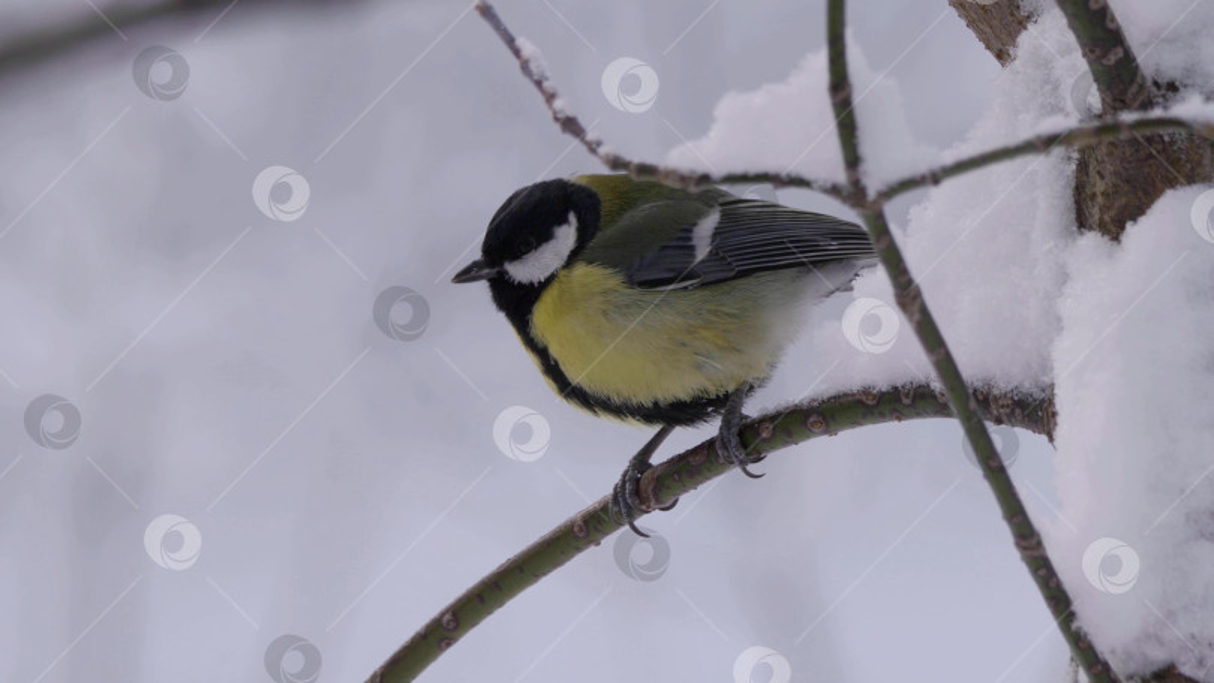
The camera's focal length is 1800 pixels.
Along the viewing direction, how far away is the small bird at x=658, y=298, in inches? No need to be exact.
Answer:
It's roughly 16 inches from the lens.
